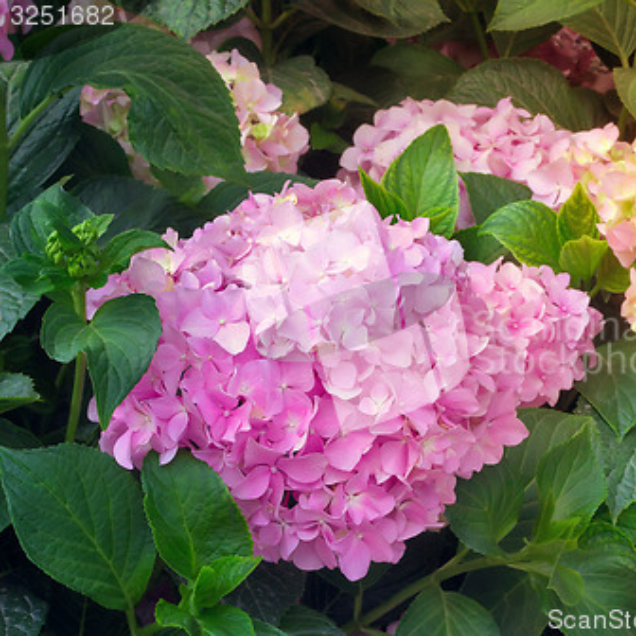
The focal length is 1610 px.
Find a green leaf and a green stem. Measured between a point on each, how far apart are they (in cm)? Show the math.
Green leaf: at (156, 93), depth ≈ 67.0 cm
Green stem: at (78, 371), depth ≈ 63.7 cm
Difference in the image plane ≈ 11.8 cm
Depth difference = 67.0 - 63.7 = 3.3 cm
Total distance = √(difference in the image plane² + depth difference²) = √(11.8² + 3.3²) = 12.3 cm
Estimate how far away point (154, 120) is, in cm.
67.4
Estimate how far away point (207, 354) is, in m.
0.602
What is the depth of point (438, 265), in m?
0.618
